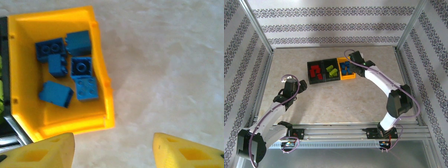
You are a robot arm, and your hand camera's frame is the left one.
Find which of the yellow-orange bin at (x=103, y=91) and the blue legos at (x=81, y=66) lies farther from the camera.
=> The blue legos
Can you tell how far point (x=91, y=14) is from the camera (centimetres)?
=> About 21.1 centimetres
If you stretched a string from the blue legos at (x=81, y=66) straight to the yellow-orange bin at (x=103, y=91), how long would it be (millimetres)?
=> About 66 millimetres
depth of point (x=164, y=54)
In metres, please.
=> About 0.287 metres
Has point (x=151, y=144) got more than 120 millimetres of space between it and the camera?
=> Yes
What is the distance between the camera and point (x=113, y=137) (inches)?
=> About 9.7 inches
